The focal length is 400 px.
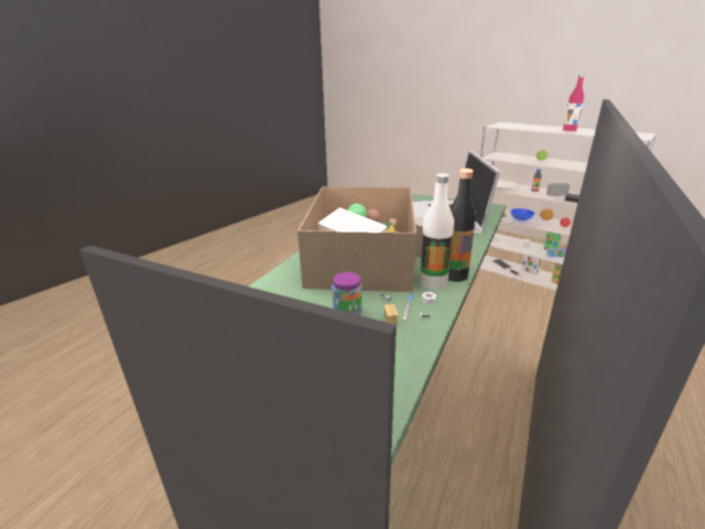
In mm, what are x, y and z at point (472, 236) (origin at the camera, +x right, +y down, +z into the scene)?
(317, -74, 1070)

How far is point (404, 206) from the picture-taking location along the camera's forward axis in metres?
1.381

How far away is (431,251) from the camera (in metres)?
1.039

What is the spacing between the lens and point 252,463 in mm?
738

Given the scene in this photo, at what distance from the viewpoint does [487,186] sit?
4.577 feet

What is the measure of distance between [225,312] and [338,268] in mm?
501

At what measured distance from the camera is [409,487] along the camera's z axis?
4.753 ft

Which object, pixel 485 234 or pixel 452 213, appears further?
pixel 485 234

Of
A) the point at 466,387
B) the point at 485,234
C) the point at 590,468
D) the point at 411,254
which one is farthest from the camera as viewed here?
the point at 466,387

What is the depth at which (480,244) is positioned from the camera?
134.6cm

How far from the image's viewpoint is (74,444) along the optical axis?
5.372 feet

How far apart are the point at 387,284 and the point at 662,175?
2.154 ft

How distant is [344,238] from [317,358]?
51.9 centimetres

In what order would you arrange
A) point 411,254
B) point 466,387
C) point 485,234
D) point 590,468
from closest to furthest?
point 590,468 < point 411,254 < point 485,234 < point 466,387

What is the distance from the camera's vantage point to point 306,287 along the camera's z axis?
1.098m

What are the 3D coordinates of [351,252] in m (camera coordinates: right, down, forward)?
(-0.001, -0.030, 1.039)

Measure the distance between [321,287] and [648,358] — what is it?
31.37 inches

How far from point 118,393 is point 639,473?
81.26 inches

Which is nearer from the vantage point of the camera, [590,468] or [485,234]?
[590,468]

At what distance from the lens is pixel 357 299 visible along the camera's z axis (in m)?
0.942

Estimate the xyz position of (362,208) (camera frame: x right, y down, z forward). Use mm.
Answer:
(31, -163, 1185)

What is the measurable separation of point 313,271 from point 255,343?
0.498m
